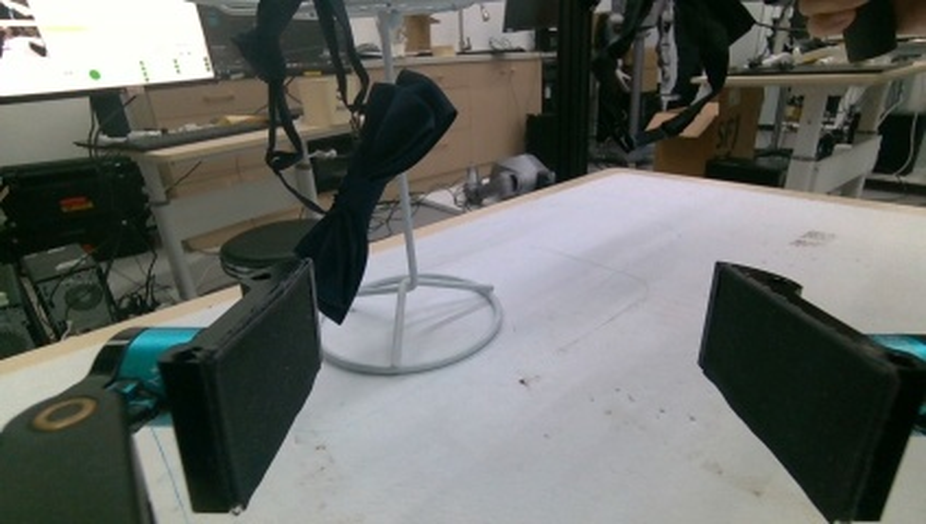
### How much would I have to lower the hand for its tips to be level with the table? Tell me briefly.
I'd estimate 0.121 m.

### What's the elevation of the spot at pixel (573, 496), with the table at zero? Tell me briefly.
Its height is 0.000 m.

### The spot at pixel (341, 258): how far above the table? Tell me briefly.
It's 0.093 m up.

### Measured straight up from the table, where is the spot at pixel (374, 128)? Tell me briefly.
It's 0.147 m up.

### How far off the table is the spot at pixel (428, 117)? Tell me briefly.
Its height is 0.150 m.

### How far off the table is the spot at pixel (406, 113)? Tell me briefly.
It's 0.152 m up.

